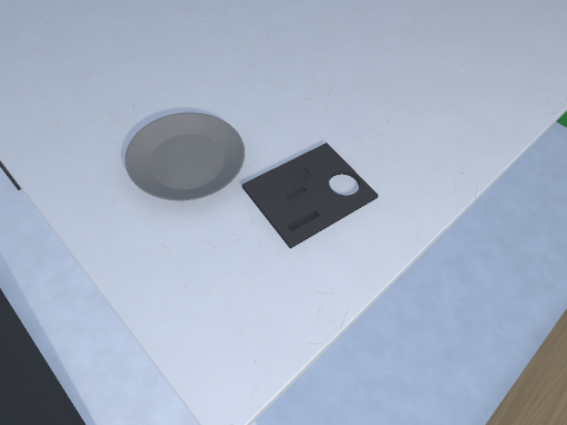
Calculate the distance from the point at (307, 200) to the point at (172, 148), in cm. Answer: 23.0
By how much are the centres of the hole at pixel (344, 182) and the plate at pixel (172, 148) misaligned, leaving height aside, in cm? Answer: 24.3
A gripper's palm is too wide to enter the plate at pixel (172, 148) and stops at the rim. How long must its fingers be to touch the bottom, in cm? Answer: 1.7
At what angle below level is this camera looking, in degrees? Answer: 56
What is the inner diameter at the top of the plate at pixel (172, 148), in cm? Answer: 17.2
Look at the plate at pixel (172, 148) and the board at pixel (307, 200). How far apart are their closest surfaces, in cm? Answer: 1.6
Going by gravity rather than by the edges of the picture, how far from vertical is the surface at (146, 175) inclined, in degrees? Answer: 63
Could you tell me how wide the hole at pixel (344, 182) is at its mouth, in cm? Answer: 4.6
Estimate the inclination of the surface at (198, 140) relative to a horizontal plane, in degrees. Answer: 2
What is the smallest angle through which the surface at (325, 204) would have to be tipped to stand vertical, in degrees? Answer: 90
